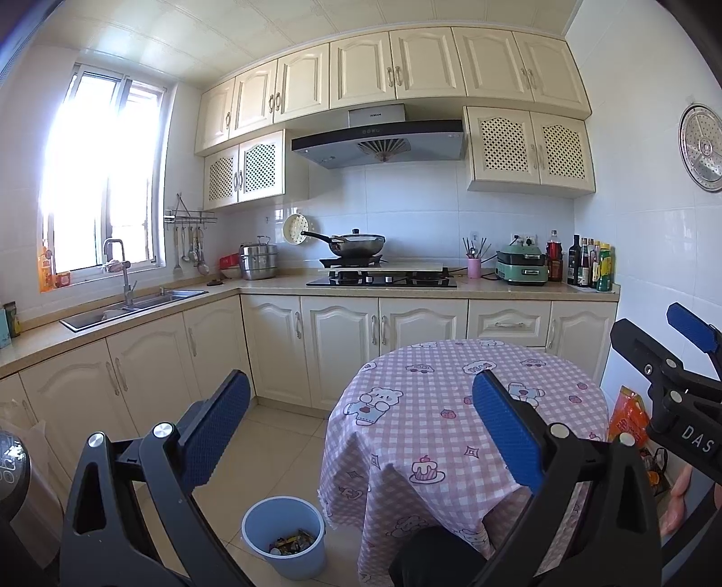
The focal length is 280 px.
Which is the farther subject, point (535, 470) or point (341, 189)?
point (341, 189)

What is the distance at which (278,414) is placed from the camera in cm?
158.3

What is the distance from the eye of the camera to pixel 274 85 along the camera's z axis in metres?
1.381

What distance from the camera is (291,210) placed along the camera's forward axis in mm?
1979

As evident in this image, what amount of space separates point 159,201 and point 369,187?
4.840 feet

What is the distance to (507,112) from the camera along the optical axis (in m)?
1.153

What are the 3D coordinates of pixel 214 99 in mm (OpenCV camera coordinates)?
(-1118, -1486, 1521)

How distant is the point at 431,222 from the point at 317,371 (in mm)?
1147

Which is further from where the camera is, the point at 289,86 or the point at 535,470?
the point at 289,86

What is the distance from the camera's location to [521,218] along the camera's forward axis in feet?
5.027

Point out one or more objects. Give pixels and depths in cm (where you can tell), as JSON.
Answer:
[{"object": "orange packet", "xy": [625, 413]}, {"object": "blue bin", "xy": [283, 538]}, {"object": "round tabletop", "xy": [451, 407], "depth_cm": 48.1}]

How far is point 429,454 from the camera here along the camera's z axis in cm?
35.9

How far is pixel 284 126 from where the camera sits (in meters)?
1.486

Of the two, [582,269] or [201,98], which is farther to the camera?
[201,98]

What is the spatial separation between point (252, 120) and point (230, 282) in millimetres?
1117

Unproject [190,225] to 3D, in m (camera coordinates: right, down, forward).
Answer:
(-1.250, -0.498, 1.729)

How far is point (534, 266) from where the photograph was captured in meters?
1.169

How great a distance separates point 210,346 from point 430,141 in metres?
1.577
